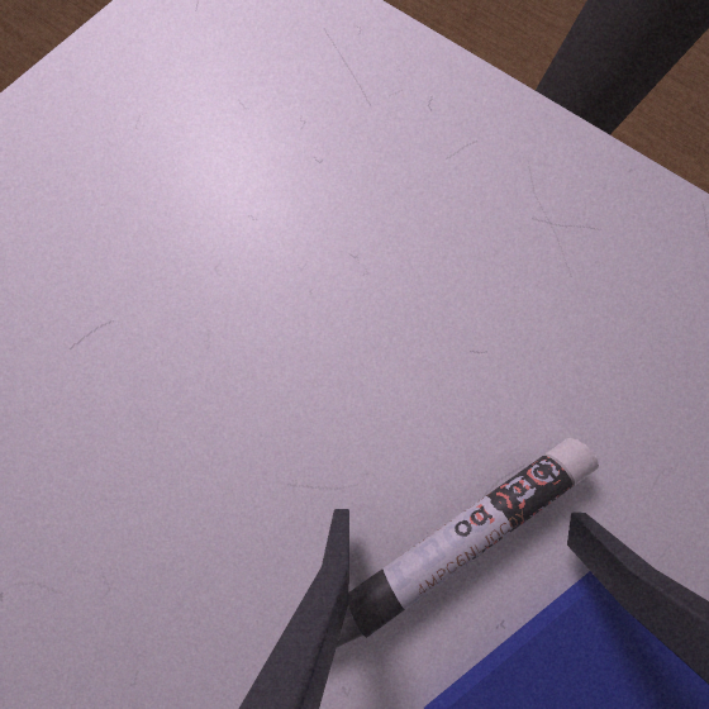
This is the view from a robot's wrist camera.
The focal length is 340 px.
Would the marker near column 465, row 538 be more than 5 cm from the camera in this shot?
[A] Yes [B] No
[A] Yes
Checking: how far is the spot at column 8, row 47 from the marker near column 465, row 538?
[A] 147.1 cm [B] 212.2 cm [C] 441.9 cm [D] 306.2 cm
[B] 212.2 cm
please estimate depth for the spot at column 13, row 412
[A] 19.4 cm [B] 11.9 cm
[B] 11.9 cm
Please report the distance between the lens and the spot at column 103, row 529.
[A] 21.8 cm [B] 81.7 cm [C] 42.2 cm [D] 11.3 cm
[D] 11.3 cm
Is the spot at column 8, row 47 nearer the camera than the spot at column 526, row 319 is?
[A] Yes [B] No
[B] No
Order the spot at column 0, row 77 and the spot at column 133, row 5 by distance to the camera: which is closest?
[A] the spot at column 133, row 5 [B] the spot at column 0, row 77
[A] the spot at column 133, row 5
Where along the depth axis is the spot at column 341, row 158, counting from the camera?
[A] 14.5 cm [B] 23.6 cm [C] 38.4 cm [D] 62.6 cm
[A] 14.5 cm
